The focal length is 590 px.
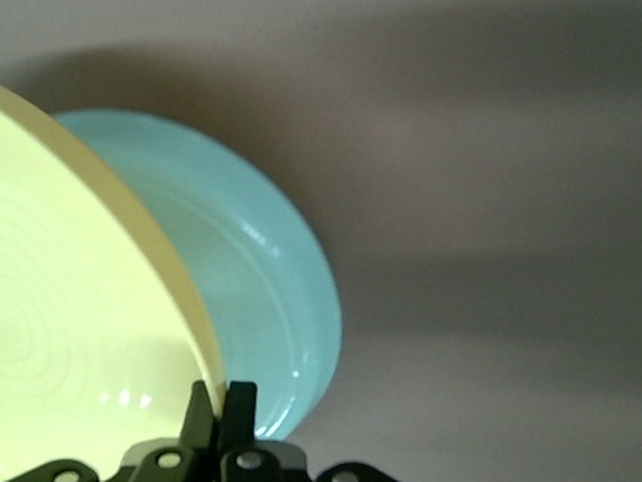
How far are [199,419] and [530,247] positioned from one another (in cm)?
13.8

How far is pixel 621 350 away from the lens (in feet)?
0.767

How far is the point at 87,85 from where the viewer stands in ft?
0.692

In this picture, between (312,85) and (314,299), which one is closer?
(312,85)

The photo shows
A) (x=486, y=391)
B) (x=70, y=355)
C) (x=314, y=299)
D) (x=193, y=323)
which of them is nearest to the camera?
(x=193, y=323)

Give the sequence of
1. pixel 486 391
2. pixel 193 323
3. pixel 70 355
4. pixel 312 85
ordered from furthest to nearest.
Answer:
pixel 486 391, pixel 312 85, pixel 70 355, pixel 193 323

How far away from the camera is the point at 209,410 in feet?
0.465

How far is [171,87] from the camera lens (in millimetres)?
207

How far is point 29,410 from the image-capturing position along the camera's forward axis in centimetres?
19.2

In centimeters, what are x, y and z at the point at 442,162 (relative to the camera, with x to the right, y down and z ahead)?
(4.2, -2.7, 20.8)

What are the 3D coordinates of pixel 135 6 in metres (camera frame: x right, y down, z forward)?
(-0.065, -0.082, 0.195)

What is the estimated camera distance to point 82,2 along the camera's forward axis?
197mm

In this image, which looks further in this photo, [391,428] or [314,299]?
[391,428]

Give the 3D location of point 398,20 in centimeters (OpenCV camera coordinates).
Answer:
(2.5, -7.1, 18.7)

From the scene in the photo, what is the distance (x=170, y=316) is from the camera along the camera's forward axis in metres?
0.155

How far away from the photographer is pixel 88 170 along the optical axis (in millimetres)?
129

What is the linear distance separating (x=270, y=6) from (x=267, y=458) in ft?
0.459

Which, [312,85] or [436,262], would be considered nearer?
[312,85]

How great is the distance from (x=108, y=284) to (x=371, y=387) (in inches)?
5.53

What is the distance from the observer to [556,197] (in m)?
0.208

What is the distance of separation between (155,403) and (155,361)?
17 millimetres

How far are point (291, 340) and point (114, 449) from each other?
2.88 inches

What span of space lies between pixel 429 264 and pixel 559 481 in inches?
4.77
